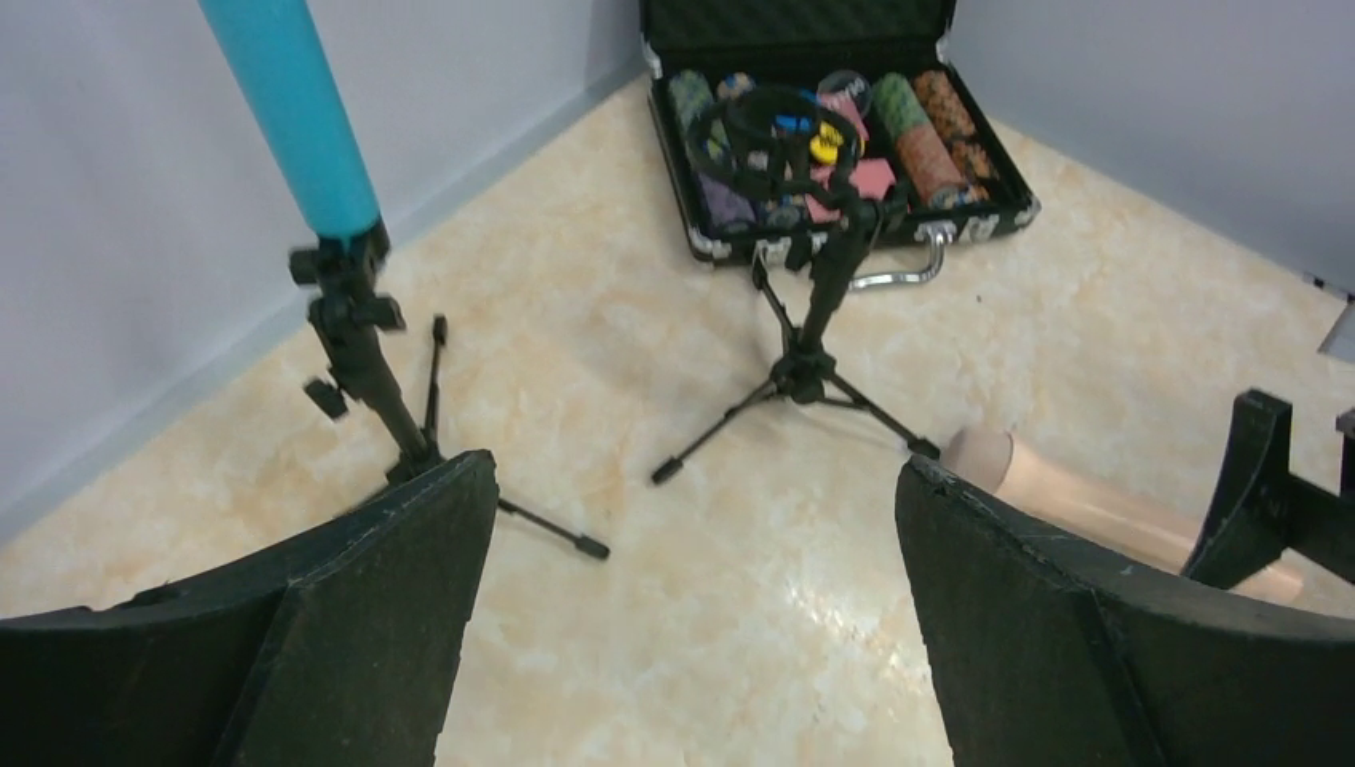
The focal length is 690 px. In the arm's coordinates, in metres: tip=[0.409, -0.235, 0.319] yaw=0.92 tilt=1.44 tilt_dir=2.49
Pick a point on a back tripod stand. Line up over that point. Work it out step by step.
Back tripod stand: pixel (361, 344)
Going straight down, the gripper lands at: (663, 693)
Gap right in the image ≈ -0.138 m
Gap up in the image ≈ 0.111 m
Image right, in the arm's axes = (cos(yaw), sin(yaw)) = (cos(0.92), sin(0.92)) = (0.606, 0.796)
Image up, in the arm's axes = (-sin(yaw), cos(yaw)) = (-0.796, 0.606)
Move = gap right × image right + gap up × image up = -0.138 × (0.606, 0.796) + 0.111 × (-0.796, 0.606) = (-0.172, -0.043) m
New position = tip + move = (0.409, -0.235) + (-0.172, -0.043) = (0.237, -0.278) m
Length of the move = √((-0.172)² + (-0.043)²) = 0.177 m
Lined up already (within 0.02 m)? 0.177 ≥ 0.02, so no
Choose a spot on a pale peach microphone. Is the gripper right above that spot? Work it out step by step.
Pale peach microphone: pixel (1087, 504)
Going straight down, the gripper lands at: (663, 693)
Gap right in the image ≈ 0.274 m
Gap up in the image ≈ 0.113 m
Image right, in the arm's axes = (cos(yaw), sin(yaw)) = (cos(0.92), sin(0.92)) = (0.606, 0.796)
Image up, in the arm's axes = (-sin(yaw), cos(yaw)) = (-0.796, 0.606)
Move = gap right × image right + gap up × image up = 0.274 × (0.606, 0.796) + 0.113 × (-0.796, 0.606) = (0.076, 0.287) m
New position = tip + move = (0.409, -0.235) + (0.076, 0.287) = (0.485, 0.052) m
Length of the move = √(0.076² + 0.287²) = 0.297 m
Lined up (within 0.02 m)? 0.297 ≥ 0.02, so no
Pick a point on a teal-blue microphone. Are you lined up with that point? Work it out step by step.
Teal-blue microphone: pixel (294, 112)
Going straight down, the gripper lands at: (663, 693)
Gap right in the image ≈ -0.151 m
Gap up in the image ≈ 0.163 m
Image right, in the arm's axes = (cos(yaw), sin(yaw)) = (cos(0.92), sin(0.92)) = (0.606, 0.796)
Image up, in the arm's axes = (-sin(yaw), cos(yaw)) = (-0.796, 0.606)
Move = gap right × image right + gap up × image up = -0.151 × (0.606, 0.796) + 0.163 × (-0.796, 0.606) = (-0.221, -0.021) m
New position = tip + move = (0.409, -0.235) + (-0.221, -0.021) = (0.188, -0.256) m
Length of the move = √((-0.221)² + (-0.021)²) = 0.222 m
Lined up (within 0.02 m)? 0.222 ≥ 0.02, so no
